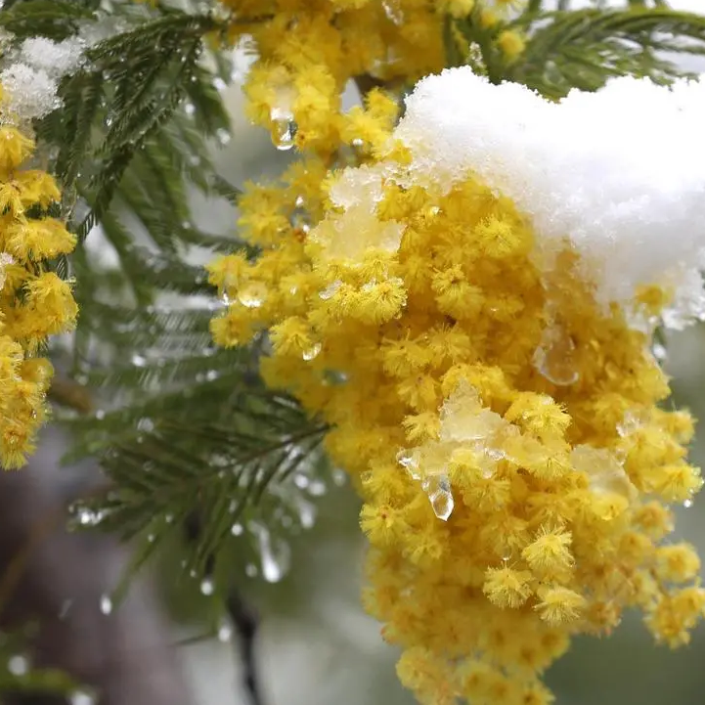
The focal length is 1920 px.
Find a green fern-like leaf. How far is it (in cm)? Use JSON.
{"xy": [205, 473], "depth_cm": 27.3}
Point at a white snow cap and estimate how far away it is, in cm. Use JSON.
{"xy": [603, 171], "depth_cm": 24.1}
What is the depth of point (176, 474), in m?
0.27
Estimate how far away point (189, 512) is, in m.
0.28
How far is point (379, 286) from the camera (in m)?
0.23
